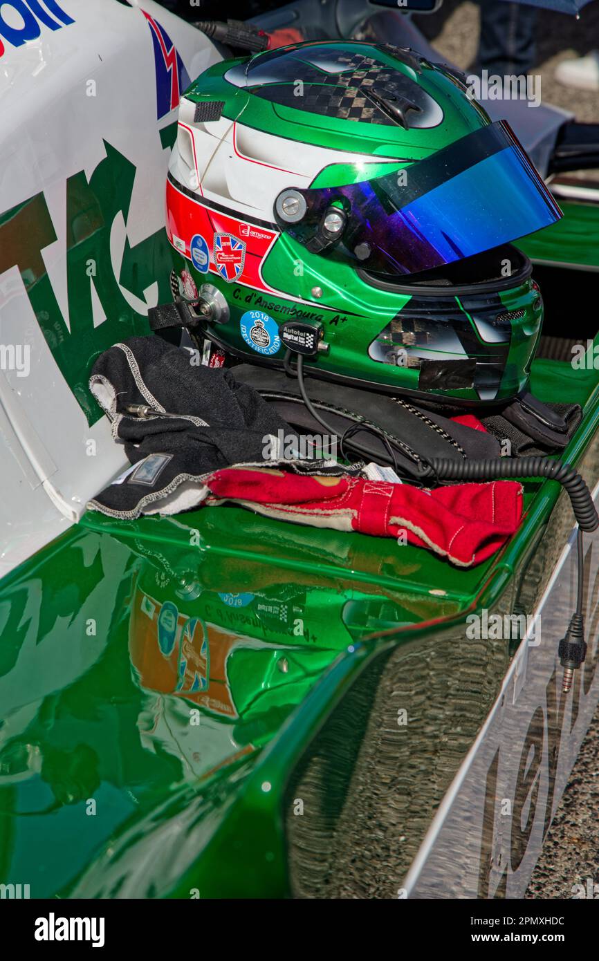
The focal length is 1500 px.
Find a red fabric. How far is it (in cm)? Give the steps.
Position in the image: (386, 507)
Endpoints: (207, 484), (515, 525)
Size in pixels = sqrt((515 - 207)^2 + (525 - 484)^2) = 311 px
Physical size: about 23.0 cm
Depth = focal length * physical size / size in pixels = 1500 * 23.0 / 311 = 110.9 cm
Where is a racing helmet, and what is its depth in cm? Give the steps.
Position in the image: (357, 222)
Endpoints: (181, 101), (535, 346)
Size in pixels = sqrt((535 - 181)^2 + (346 - 101)^2) = 431 px
Physical size: about 33.9 cm
Depth = focal length * physical size / size in pixels = 1500 * 33.9 / 431 = 118.0 cm
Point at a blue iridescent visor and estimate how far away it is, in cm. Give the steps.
Position in the image: (433, 207)
Endpoints: (288, 234), (542, 182)
Size in pixels = sqrt((542 - 288)^2 + (234 - 182)^2) = 259 px
Physical size: about 19.9 cm
Depth = focal length * physical size / size in pixels = 1500 * 19.9 / 259 = 115.3 cm
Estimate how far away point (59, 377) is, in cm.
118.4
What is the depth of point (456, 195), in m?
1.152
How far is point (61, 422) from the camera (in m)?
1.182
